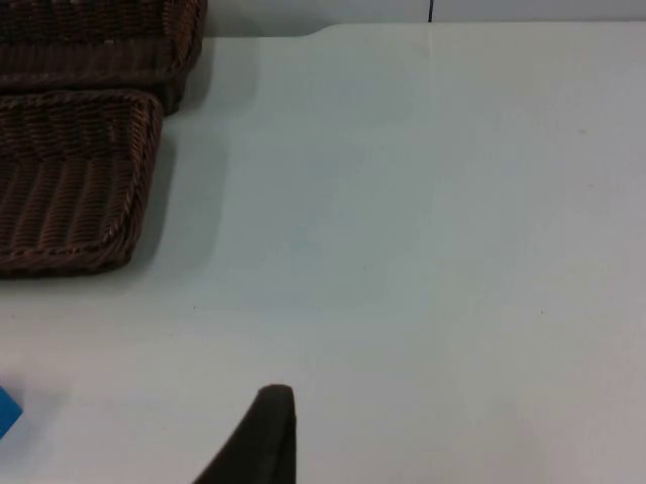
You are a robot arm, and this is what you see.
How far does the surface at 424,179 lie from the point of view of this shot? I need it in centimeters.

55.0 cm

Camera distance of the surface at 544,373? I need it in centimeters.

42.4 cm

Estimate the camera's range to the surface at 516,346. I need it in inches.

17.3 in

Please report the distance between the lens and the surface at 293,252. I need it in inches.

19.8 in

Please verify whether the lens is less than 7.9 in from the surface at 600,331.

No

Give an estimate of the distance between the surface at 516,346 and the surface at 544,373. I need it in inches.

1.0 in

